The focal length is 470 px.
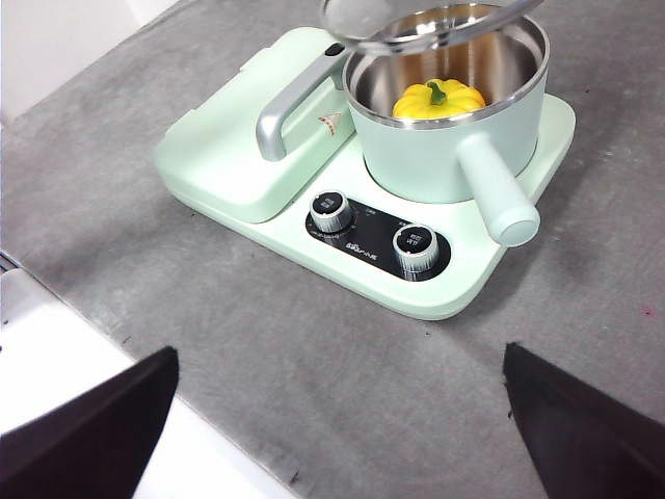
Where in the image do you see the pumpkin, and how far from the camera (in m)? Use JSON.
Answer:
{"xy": [437, 99], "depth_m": 0.388}

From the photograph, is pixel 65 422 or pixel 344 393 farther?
pixel 344 393

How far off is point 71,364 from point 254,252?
200 mm

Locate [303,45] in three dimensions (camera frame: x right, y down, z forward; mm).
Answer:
(-42, -232, 539)

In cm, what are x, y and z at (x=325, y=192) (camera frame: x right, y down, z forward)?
(-1.3, -4.8, 40.3)

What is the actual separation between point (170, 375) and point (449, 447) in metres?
0.263

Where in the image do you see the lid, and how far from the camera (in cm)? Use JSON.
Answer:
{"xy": [425, 21], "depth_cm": 40.2}

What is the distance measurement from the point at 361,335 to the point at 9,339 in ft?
1.208

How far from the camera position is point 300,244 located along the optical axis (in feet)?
1.318

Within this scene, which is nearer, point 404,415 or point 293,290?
point 404,415

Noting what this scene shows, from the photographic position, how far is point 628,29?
0.566 meters

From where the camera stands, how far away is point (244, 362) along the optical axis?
0.406 metres

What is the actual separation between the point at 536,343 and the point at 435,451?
0.370 ft

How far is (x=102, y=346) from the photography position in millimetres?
451

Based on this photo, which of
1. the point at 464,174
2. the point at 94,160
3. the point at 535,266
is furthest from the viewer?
the point at 94,160

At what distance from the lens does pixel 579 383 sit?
9.8cm

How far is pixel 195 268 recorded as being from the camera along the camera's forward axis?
48.7 centimetres

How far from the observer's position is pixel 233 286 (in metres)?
0.461

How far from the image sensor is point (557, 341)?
358 mm
